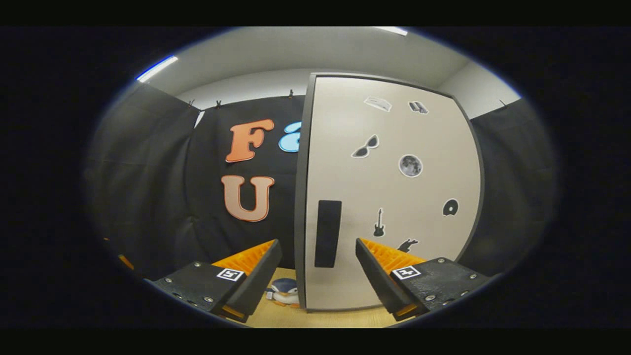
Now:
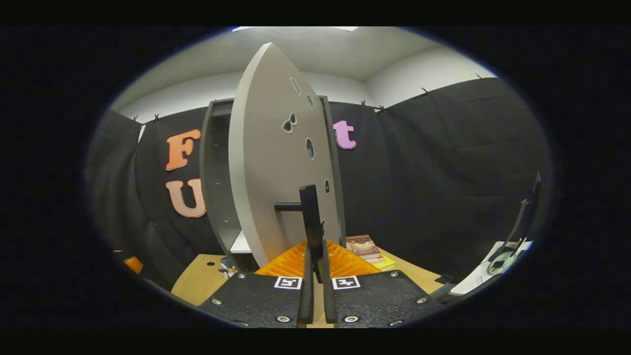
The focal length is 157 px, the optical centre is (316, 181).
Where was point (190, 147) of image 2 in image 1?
[260, 139]
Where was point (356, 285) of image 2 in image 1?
on the gripper
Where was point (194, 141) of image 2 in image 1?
[266, 132]
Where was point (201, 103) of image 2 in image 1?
[271, 93]
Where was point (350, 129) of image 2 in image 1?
hidden
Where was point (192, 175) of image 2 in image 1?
[258, 172]
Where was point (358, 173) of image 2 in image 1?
hidden
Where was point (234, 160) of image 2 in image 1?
moved
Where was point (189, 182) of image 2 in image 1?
[253, 180]
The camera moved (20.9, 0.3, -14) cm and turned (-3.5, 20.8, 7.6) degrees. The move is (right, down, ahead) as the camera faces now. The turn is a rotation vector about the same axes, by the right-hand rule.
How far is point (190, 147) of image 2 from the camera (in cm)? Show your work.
In image 1: (260, 139)
Lens distortion: too large to triangulate
Depth ≈ 78.8 cm
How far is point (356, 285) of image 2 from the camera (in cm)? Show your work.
In image 1: it moves with the camera, so can't triangulate
Depth ≈ 6.1 cm
